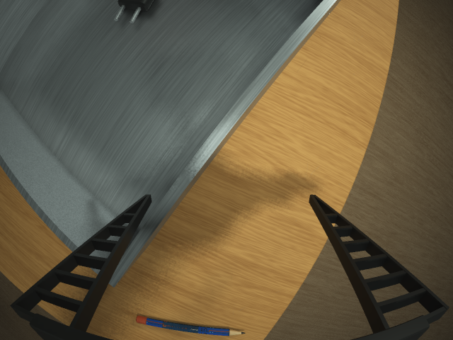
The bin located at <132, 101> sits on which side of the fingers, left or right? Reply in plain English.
Left, no doubt.
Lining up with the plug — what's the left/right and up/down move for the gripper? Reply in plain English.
Just 9.4 cm left and 15.4 cm up.
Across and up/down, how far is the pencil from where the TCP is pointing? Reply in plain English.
The move is 4.3 cm left and 15.1 cm down.
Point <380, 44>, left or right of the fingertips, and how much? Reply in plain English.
Something like 16.4 cm right.
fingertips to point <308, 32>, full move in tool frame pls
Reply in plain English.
Looks like 4.6 cm right, 10.6 cm up and 0.8 cm forward.
